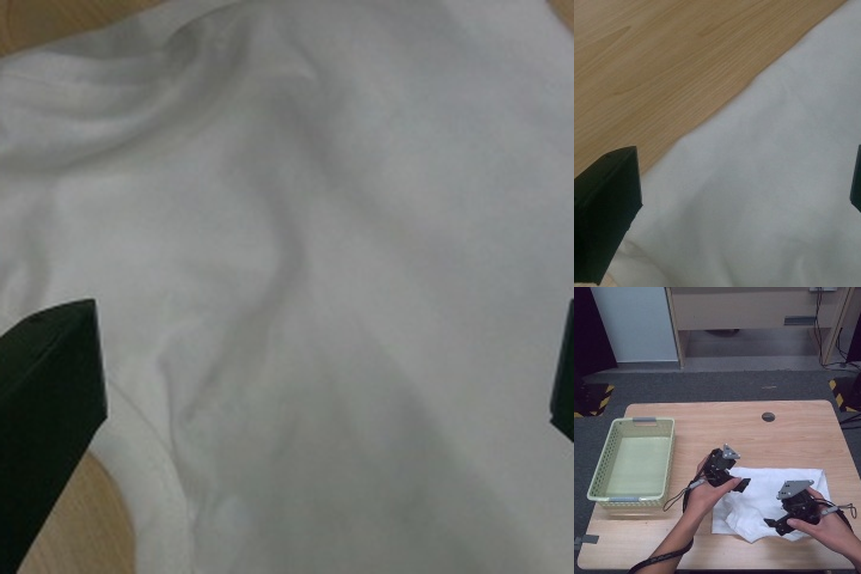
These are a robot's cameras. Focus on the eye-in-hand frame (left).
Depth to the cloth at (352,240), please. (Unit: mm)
169
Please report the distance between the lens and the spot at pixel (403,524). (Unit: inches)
5
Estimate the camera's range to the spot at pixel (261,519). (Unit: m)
0.14
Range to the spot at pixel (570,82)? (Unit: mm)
196
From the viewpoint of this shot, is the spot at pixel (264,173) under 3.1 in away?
no
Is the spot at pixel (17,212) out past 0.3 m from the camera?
no
